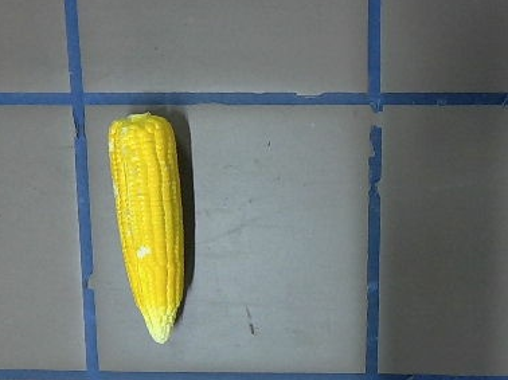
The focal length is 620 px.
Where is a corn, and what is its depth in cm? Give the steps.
Pixel: (144, 163)
Opposite edges: (138, 114), (163, 342)
Apparent size = sqrt((163 - 138)^2 + (342 - 114)^2) = 229 px
Real size: about 18.8 cm
Distance = focal length * real size / apparent size = 620 * 18.8 / 229 = 50.9 cm
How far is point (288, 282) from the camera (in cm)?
51.8
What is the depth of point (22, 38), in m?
0.488
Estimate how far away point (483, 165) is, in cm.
49.8
